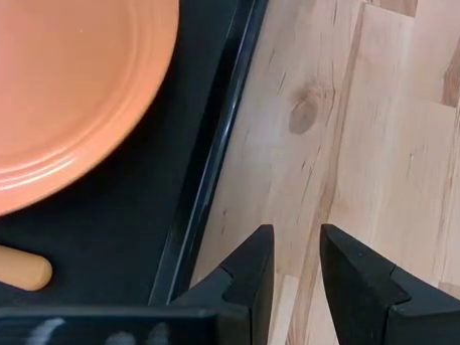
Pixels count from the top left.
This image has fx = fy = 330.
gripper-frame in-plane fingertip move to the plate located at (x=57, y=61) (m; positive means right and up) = (-0.149, 0.059)
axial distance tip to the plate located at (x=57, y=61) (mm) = 126
